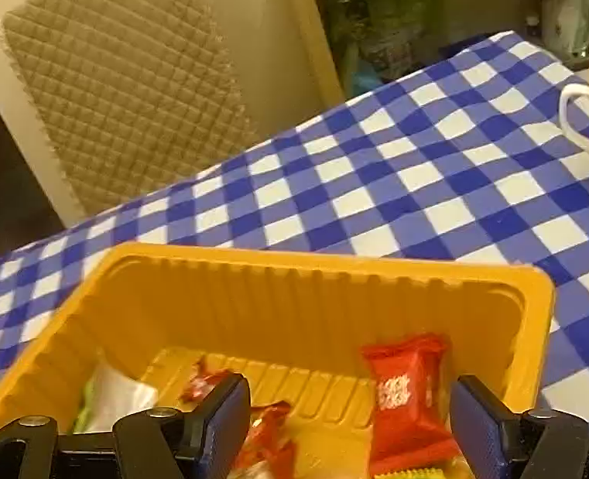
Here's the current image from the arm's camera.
the red packet near (406, 395) camera distance	25 cm
lens-to-orange tray near (322, 272) distance	29 cm
real distance the orange tray near (322, 272) to the red packet near (406, 395)	7 cm
lens-to-point (46, 388) distance	31 cm
line length point (426, 201) to point (46, 388)	28 cm
point (549, 386) compared to point (521, 220), nearer	point (549, 386)
deeper of point (97, 316) and point (426, 201)	point (426, 201)
measured distance point (432, 425) to point (521, 220)	18 cm
